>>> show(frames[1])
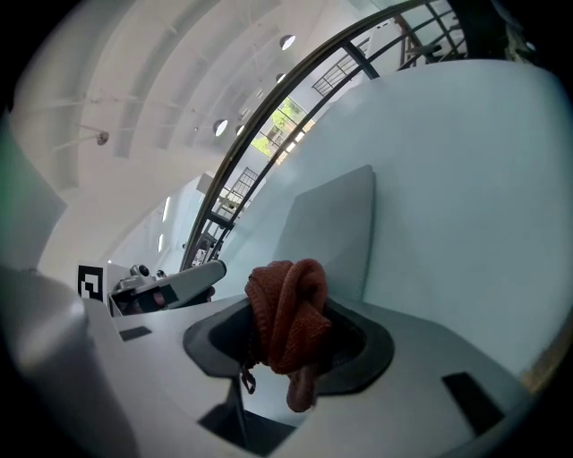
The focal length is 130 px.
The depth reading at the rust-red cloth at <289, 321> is 2.7 inches.
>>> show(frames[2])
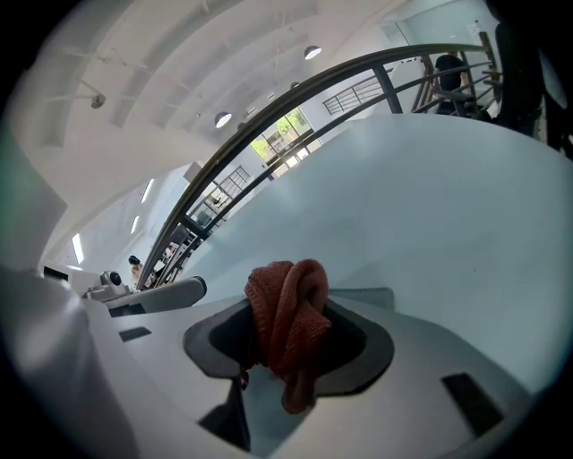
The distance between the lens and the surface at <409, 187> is 5.4 inches.
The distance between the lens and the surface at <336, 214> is 7.6 inches.
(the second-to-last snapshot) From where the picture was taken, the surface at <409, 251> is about 3.0 inches away.
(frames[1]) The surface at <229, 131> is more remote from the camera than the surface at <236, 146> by 148.3 inches.
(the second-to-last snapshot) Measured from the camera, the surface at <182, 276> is 4.8 inches away.
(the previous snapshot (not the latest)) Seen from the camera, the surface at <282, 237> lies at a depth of 9.5 inches.
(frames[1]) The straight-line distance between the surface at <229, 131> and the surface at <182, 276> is 242.8 inches.
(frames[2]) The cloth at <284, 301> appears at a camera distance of 2.9 inches.
